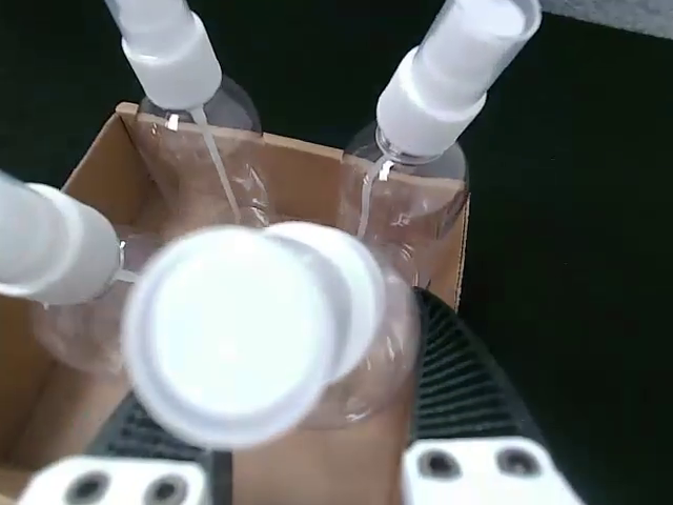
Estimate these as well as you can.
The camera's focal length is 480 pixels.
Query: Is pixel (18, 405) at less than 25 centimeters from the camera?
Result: yes
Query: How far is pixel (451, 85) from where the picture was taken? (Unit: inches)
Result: about 4.2 inches
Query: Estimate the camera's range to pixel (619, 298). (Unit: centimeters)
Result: about 22.3 centimeters
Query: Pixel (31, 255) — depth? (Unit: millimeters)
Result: about 82 millimeters
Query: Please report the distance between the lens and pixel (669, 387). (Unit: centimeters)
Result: about 20.4 centimeters
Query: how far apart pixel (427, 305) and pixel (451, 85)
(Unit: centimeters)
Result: about 5.3 centimeters
